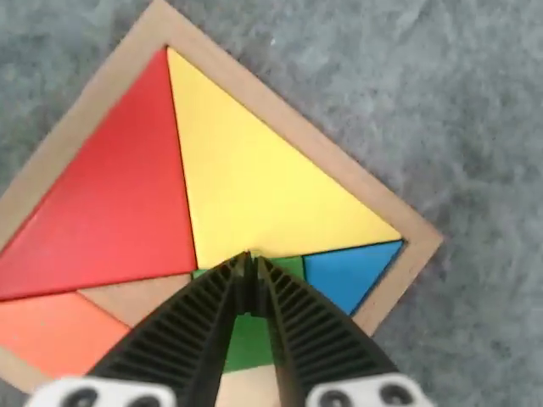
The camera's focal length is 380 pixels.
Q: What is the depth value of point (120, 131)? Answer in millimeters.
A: 120
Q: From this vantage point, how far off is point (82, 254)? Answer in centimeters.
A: 12.0
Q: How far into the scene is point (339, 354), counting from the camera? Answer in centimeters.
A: 8.5
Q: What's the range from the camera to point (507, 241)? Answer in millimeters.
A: 143
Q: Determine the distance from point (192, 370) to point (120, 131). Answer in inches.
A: 3.0
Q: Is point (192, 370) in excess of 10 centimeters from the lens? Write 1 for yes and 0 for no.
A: 0
